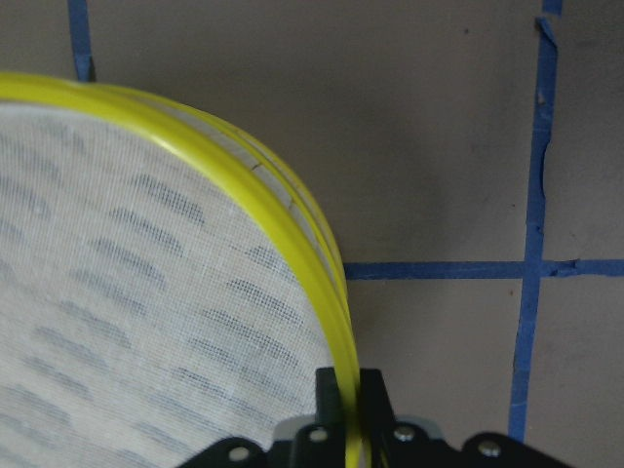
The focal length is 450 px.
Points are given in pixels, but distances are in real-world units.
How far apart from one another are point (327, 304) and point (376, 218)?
11.9 centimetres

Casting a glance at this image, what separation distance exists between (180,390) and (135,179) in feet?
0.28

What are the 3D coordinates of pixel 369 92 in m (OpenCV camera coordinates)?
(0.029, -0.074, 0.238)

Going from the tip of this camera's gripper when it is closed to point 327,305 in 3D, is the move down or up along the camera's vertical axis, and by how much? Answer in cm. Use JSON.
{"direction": "up", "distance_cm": 3.5}

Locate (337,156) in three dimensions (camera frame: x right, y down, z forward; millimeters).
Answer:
(13, -42, 245)

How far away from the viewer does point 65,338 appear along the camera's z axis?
182mm

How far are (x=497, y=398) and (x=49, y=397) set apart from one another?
23.7cm

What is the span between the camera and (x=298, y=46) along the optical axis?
0.23 m

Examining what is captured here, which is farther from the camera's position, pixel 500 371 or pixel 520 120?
pixel 500 371

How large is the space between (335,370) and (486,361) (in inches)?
6.19

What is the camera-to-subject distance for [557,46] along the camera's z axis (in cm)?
23.1

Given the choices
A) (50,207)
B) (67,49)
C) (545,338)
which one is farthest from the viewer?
(545,338)

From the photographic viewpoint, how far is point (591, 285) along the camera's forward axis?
25.6 cm

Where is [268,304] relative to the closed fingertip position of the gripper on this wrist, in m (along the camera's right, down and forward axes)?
(-0.028, -0.032, 0.004)

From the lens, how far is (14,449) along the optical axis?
0.19 m

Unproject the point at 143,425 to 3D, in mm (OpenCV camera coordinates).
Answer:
(-70, 79, 186)

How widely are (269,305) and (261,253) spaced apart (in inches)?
0.78

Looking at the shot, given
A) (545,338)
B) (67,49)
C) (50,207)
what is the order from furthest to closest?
(545,338) → (67,49) → (50,207)

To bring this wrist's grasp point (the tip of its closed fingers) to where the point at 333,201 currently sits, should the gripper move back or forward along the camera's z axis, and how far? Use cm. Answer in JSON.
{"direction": "forward", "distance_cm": 8.9}

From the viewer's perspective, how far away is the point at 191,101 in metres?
0.24

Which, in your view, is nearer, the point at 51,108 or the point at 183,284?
the point at 51,108

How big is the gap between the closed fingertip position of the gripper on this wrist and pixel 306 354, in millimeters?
21

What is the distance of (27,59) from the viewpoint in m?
0.24

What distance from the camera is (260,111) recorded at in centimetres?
24.1

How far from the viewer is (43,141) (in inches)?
6.08

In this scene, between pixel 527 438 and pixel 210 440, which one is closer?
pixel 210 440

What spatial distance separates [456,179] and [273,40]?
12.1 cm
